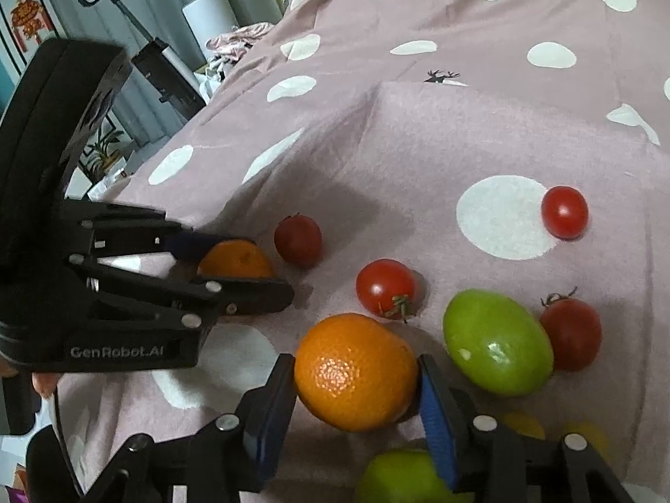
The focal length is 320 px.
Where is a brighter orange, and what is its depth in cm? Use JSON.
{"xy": [356, 373], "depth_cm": 9.5}
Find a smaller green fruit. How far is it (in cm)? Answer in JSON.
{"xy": [401, 498], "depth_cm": 7.9}
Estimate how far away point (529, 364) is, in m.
0.094
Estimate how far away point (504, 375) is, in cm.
9.8
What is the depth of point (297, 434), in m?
0.125
